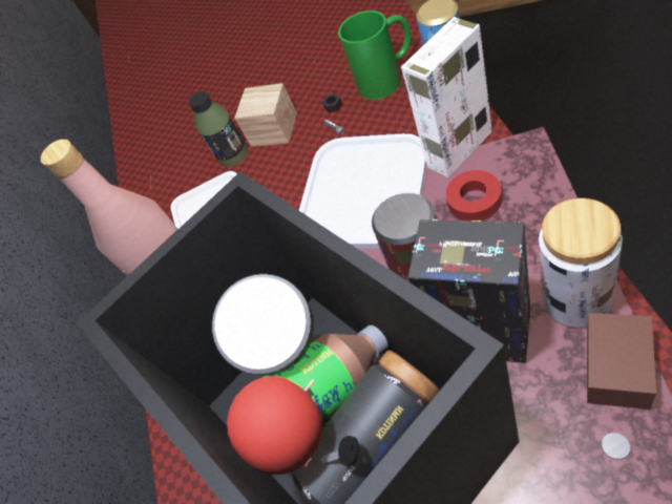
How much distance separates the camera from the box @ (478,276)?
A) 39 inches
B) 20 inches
B
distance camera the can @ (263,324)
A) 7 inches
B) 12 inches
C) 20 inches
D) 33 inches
C
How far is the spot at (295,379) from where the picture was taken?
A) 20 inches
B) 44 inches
A
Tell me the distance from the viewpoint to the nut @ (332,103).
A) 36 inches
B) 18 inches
A
